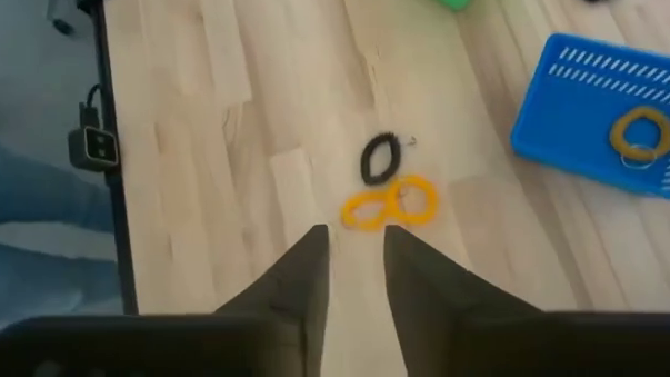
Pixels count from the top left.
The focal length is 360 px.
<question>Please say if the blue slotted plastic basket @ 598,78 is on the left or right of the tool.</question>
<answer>right</answer>
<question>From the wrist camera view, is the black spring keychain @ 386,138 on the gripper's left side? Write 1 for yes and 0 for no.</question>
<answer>0</answer>
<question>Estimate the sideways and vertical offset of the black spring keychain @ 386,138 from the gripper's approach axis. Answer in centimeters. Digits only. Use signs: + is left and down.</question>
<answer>-5.6, 4.1</answer>
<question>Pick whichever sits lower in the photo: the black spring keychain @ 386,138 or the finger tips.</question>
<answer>the finger tips</answer>
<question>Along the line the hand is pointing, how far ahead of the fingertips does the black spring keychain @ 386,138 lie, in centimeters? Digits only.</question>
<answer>28.9</answer>
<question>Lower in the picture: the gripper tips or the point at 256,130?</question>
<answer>the gripper tips</answer>
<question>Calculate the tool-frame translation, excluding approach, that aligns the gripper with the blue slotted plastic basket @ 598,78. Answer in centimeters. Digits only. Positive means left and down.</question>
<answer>-25.3, -2.6</answer>
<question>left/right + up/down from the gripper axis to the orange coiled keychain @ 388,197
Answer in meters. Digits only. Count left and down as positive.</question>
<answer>-0.057, 0.099</answer>
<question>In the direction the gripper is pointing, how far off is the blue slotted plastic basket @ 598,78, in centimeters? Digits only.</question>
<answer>26.0</answer>
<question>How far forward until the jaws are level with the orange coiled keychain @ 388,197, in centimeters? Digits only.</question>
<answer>26.0</answer>
